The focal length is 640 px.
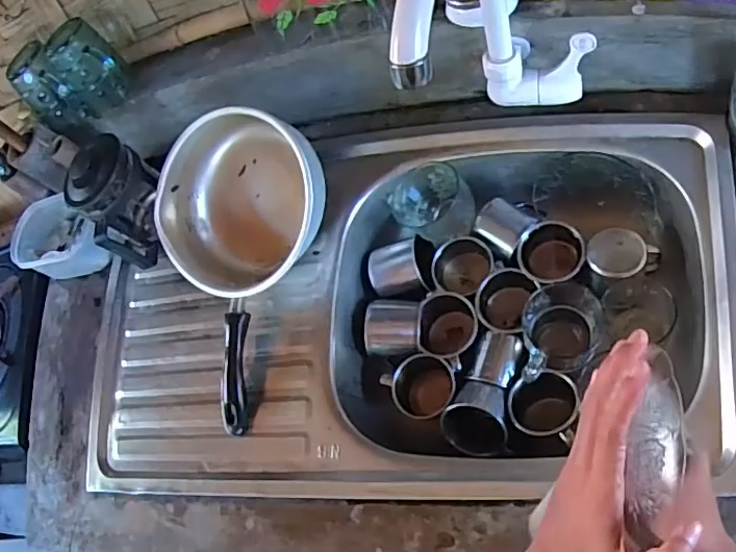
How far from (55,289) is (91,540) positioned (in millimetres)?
343

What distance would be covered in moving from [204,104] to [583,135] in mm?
432

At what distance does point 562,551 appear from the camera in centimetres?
36.3

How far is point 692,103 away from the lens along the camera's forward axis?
0.601 meters

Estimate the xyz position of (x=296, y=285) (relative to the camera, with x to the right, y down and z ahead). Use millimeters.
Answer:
(-79, 7, 709)

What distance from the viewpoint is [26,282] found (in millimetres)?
884

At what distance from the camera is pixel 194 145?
679 millimetres

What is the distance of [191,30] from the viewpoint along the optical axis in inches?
27.61

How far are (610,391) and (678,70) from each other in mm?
403

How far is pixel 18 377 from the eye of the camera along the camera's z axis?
0.823 meters

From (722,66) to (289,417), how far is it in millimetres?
567

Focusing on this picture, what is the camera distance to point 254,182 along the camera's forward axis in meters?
0.711

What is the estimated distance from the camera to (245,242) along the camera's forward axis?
73.6 cm

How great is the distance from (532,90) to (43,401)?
2.302 feet

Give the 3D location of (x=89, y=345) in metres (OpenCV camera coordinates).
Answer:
(-0.371, 0.065, 0.785)

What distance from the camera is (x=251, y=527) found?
0.619m

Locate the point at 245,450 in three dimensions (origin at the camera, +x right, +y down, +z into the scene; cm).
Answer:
(-13.4, 17.1, 64.9)
